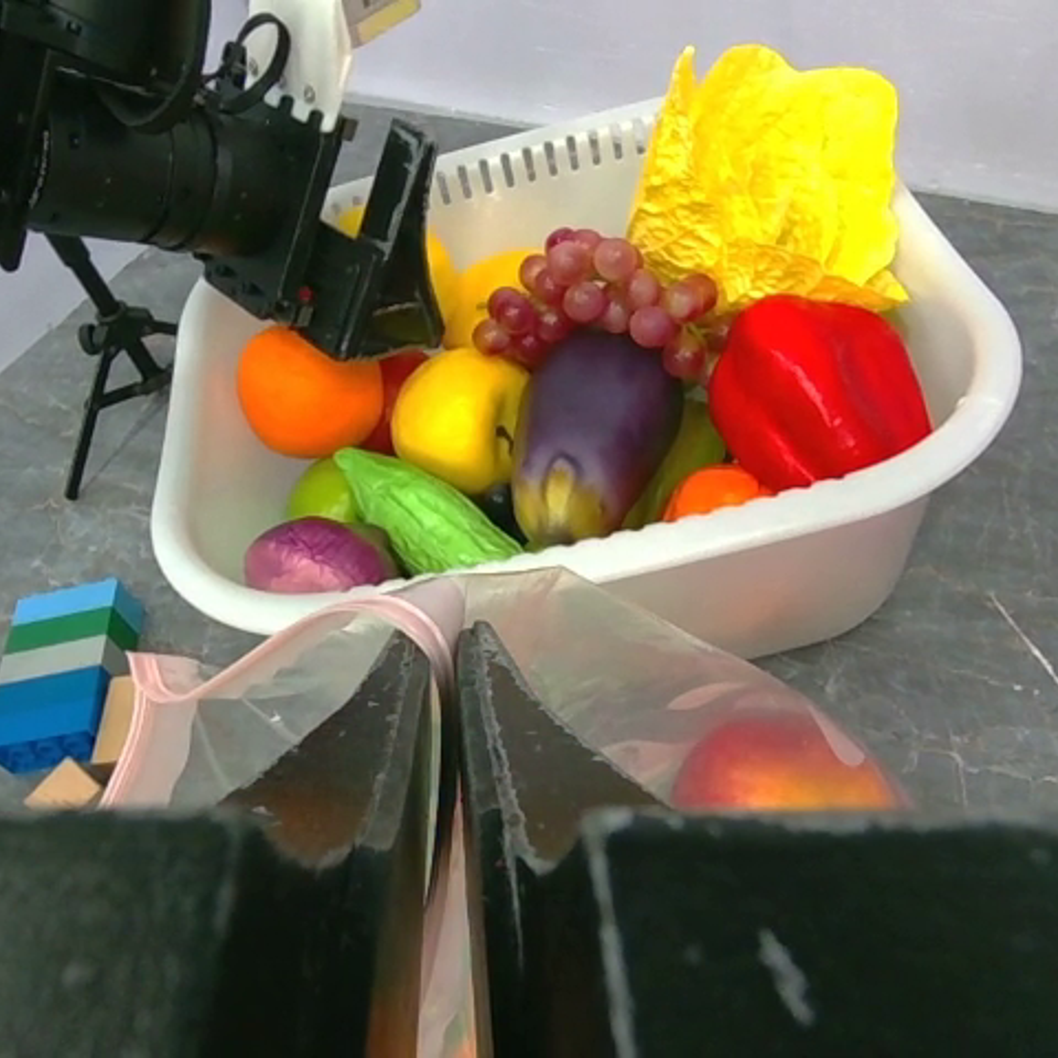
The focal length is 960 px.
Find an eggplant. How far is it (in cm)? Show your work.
Pixel: (605, 397)
Edges: (523, 413), (651, 477)
Size in pixels = sqrt((651 - 523)**2 + (477 - 413)**2) = 143 px
True size ~ 6.2 cm
Distance from the camera = focal length * true size / size in pixels = 960 * 6.2 / 143 = 41.6 cm
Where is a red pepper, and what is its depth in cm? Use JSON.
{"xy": [818, 402], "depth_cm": 35.2}
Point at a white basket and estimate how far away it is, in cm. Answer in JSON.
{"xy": [765, 574], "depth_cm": 36.0}
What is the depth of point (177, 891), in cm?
3.2
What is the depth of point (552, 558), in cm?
32.7
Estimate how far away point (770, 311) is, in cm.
37.7
